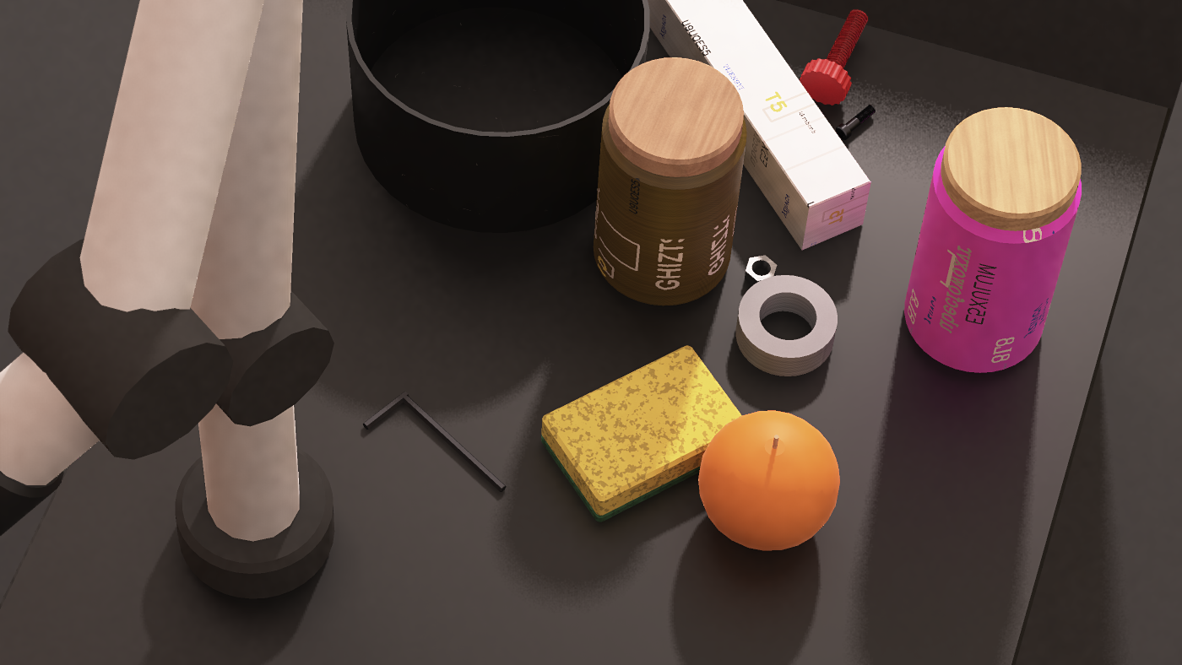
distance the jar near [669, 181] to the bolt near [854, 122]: 21 cm
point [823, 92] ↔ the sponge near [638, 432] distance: 27 cm
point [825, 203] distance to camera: 182 cm
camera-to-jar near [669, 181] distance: 173 cm
